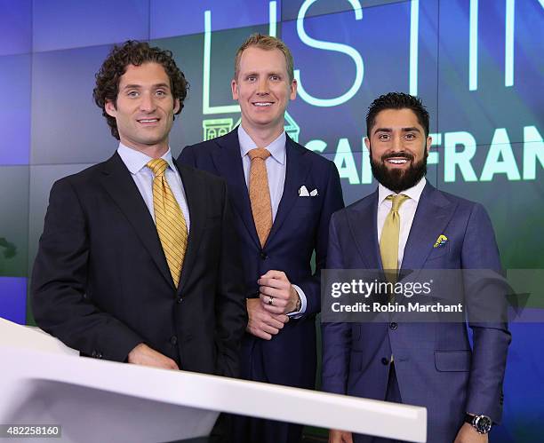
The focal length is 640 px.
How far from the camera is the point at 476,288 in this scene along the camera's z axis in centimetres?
188

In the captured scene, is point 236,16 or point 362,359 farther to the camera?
point 236,16

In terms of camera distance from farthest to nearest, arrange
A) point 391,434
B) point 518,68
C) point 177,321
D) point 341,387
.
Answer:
point 518,68
point 341,387
point 177,321
point 391,434

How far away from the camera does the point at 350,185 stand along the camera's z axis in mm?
4035

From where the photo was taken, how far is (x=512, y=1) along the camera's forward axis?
3.59 metres

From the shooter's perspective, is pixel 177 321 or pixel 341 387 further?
pixel 341 387

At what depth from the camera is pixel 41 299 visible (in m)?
1.59

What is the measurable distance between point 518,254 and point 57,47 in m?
3.85

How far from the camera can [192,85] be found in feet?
15.2

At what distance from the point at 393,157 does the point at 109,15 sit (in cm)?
367

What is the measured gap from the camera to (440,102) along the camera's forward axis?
12.5 feet

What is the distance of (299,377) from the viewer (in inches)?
89.2

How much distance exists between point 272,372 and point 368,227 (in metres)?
0.60

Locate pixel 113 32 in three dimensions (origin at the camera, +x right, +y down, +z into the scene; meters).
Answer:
(-1.24, -1.48, 4.98)

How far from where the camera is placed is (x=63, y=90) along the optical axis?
202 inches

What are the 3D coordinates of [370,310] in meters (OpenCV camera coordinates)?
(0.31, 0.28, 2.01)

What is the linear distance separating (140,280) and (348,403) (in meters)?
1.15

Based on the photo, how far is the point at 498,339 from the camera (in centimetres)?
187

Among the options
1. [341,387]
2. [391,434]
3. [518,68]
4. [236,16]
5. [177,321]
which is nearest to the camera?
[391,434]

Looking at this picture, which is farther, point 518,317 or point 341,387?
point 518,317

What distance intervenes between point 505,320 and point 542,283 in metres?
1.79

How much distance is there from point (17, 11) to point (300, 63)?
2632 mm

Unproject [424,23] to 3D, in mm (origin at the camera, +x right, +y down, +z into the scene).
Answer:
(919, -1195, 3848)
